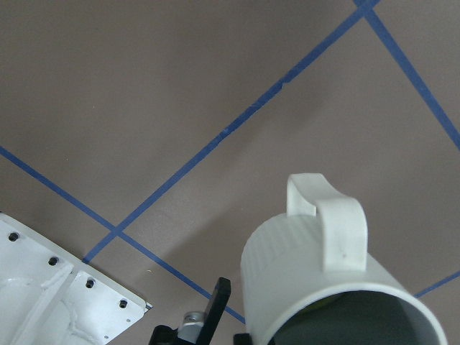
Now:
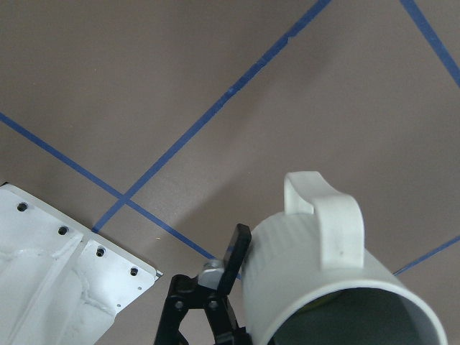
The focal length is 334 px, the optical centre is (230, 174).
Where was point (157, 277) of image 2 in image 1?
[147, 310]
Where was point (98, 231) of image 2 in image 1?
[89, 261]
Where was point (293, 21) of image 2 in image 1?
[288, 69]
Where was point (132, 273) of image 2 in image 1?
[121, 305]
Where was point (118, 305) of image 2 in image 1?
[106, 337]
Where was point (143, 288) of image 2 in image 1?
[132, 320]
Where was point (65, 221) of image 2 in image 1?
[56, 251]
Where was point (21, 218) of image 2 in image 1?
[11, 247]
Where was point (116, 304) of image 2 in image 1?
[103, 336]
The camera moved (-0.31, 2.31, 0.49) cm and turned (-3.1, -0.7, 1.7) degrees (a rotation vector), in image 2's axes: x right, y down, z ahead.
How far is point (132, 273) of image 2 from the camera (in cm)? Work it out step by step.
In image 1: (121, 305)
Lens distortion: small
With the camera's turn undone = (121, 305) rotated by (3.1, 0.7, -1.7) degrees = (131, 287)
Shift in y = 287 − 273 = 14 px
Pixels from centre = 287 − 174 = 113 px
Depth = (focal length × move down − pixels from centre × move ahead) / shift = (334 × 2.31 − 113 × 0.49) / 14 = (771.54 − 55.37) / 14 = 716.17 / 14 = 51.2 cm
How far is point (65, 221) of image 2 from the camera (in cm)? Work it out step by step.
In image 1: (56, 251)
Lens distortion: small
With the camera's turn undone = (56, 251) rotated by (3.1, 0.7, -1.7) degrees = (65, 237)
Shift in y = 237 − 221 = 16 px
Pixels from centre = 237 − 174 = 63 px
Depth = (focal length × move down − pixels from centre × move ahead) / shift = (334 × 2.31 − 63 × 0.49) / 16 = (771.54 − 30.87) / 16 = 740.67 / 16 = 46.3 cm
